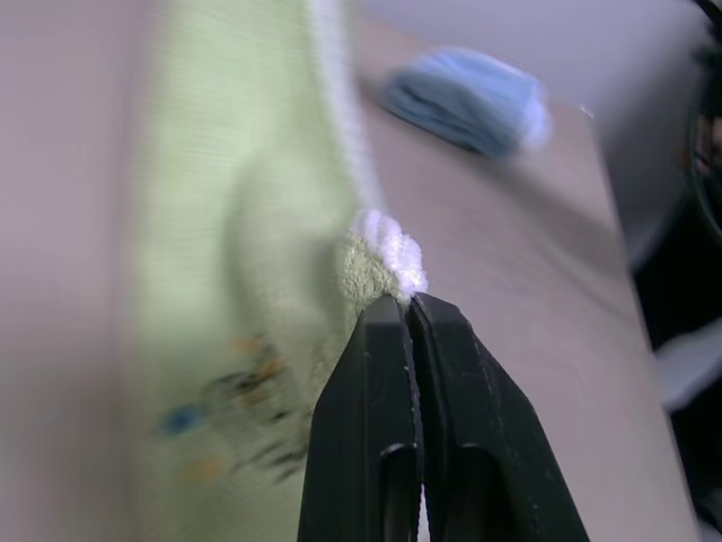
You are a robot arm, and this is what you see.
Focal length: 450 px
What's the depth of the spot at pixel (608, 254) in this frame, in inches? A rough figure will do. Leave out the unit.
15
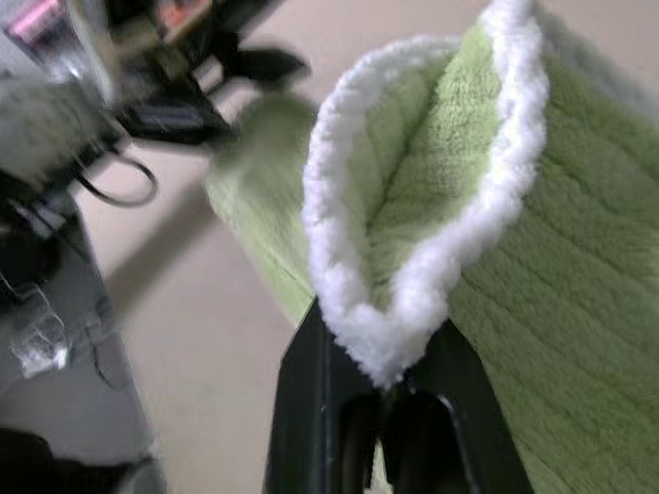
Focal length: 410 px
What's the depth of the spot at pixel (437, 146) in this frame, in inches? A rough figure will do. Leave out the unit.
4
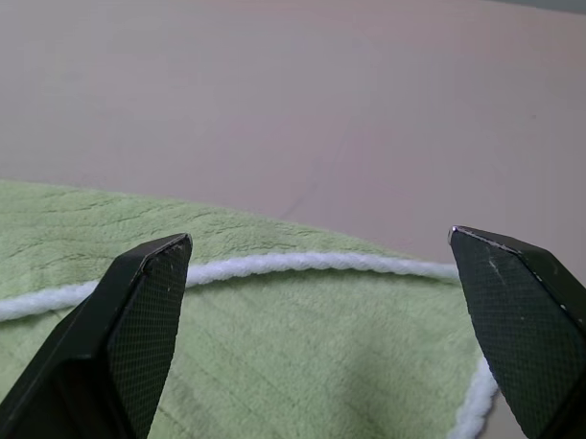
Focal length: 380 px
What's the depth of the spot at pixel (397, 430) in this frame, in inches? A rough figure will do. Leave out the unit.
5
